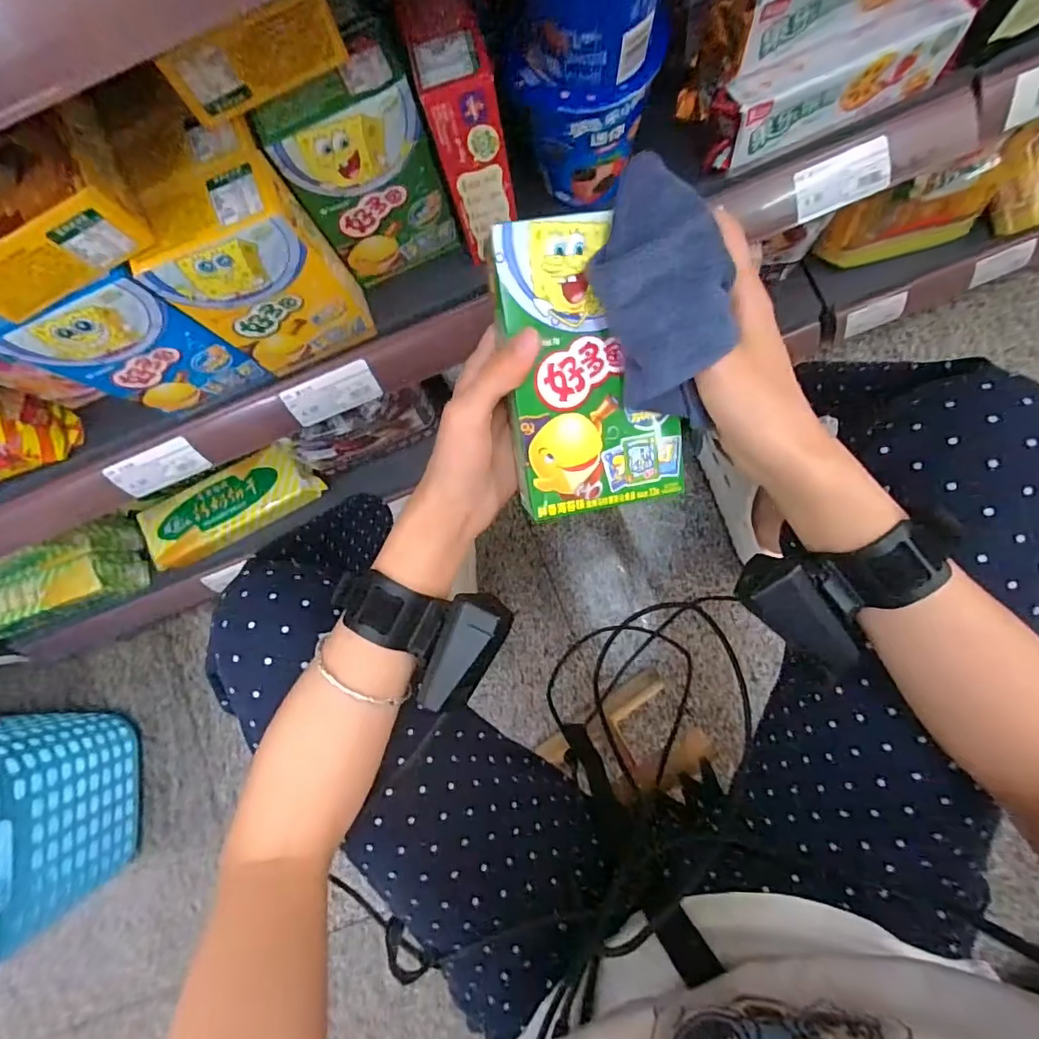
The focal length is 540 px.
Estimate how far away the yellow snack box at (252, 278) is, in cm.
35.7
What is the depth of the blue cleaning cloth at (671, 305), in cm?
25.7
